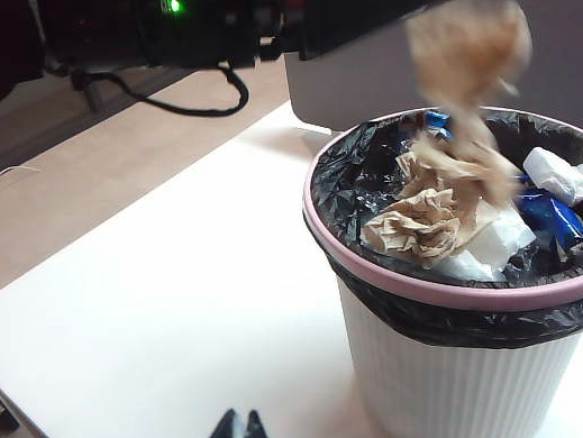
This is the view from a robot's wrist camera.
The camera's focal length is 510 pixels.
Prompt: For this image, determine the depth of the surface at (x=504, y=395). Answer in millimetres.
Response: 395 millimetres.

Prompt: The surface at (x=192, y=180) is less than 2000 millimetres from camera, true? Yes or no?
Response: Yes.

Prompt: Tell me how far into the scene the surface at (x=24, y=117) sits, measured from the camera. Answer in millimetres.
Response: 2871 millimetres.

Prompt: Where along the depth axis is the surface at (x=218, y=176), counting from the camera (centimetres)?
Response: 96.0 centimetres.

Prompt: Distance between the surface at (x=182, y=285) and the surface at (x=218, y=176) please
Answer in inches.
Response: 11.4 inches.

